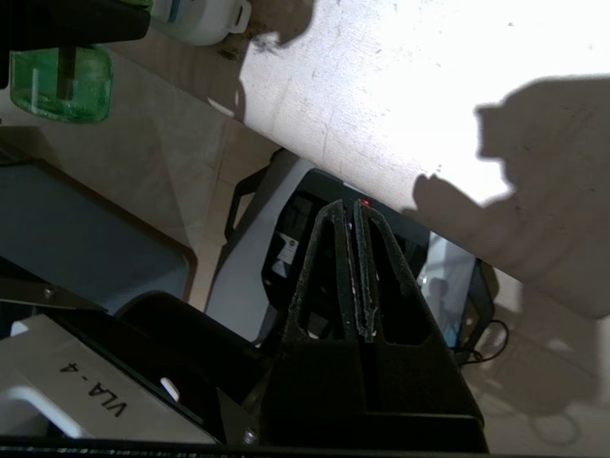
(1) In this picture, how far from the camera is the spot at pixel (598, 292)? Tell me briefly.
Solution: Depth: 211 mm.
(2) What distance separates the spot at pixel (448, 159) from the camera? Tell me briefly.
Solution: Around 229 mm.
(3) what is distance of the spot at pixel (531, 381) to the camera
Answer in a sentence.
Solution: That's 997 mm.
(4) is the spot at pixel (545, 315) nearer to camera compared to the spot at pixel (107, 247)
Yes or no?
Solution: yes
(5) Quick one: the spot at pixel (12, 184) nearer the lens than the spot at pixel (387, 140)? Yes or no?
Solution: no
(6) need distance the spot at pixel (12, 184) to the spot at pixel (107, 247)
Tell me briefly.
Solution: Close to 503 mm.
